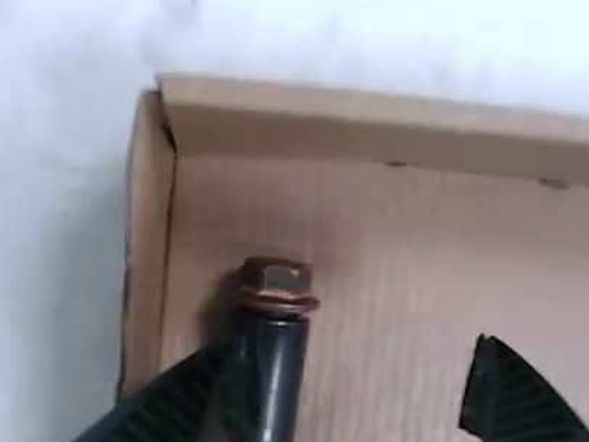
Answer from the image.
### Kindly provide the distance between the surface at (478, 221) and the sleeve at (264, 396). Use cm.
It comes to 7 centimeters.

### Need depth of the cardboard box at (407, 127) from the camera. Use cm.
Around 11 centimeters.

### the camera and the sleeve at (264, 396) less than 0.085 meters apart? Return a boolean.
False

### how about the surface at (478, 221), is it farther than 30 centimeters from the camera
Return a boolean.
False

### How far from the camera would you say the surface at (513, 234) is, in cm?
Roughly 16 centimeters.

